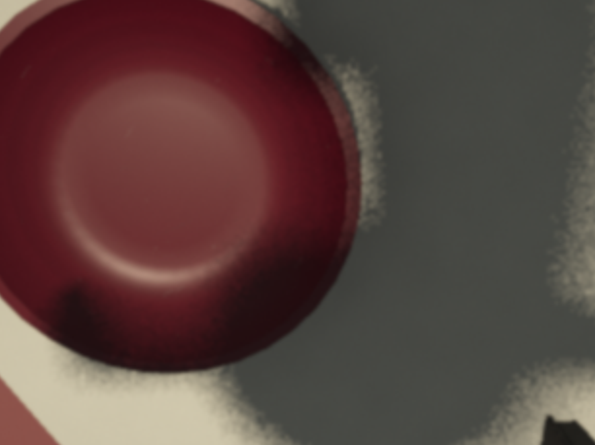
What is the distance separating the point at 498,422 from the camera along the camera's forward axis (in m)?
0.200

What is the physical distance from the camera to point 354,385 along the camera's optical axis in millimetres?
196

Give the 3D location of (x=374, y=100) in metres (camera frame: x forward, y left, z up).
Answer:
(0.171, -0.017, 0.027)

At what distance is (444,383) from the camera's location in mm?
196

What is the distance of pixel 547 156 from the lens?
0.577 feet

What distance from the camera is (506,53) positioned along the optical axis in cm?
16.8

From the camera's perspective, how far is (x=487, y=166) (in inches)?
6.95

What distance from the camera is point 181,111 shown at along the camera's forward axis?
6.57 inches

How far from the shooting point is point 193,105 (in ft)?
0.546
